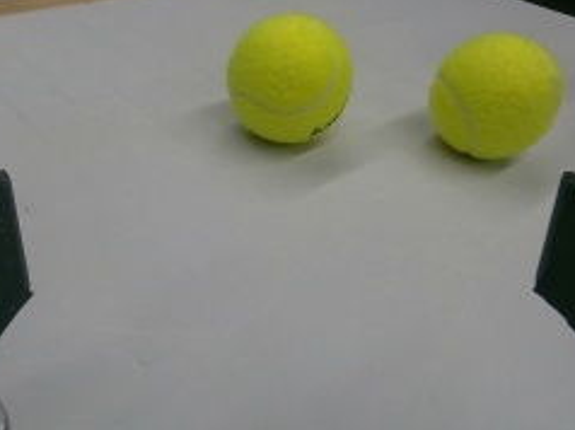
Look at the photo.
Compute the depth of the tennis ball located at (288, 68) in camera coordinates.
25.2 cm

Determine whether the tennis ball located at (288, 68) is wider than 4.3 cm.
yes

